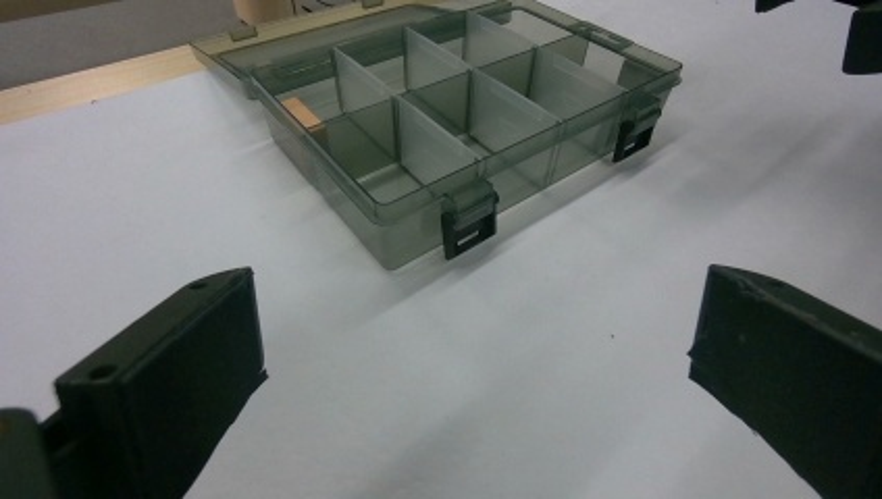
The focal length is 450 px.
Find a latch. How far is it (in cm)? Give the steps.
Location: (469, 204)
Endpoints: (441, 229), (495, 207)
Span in the image = √((495 − 441)² + (229 − 207)²) = 58 px
Actual span ≈ 2.5 cm
Depth = focal length × actual span ÷ span in the image = 450 × 2.5 ÷ 58 = 19.4 cm
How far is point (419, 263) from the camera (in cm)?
20.2
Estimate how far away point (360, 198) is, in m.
0.172
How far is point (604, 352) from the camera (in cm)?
17.4
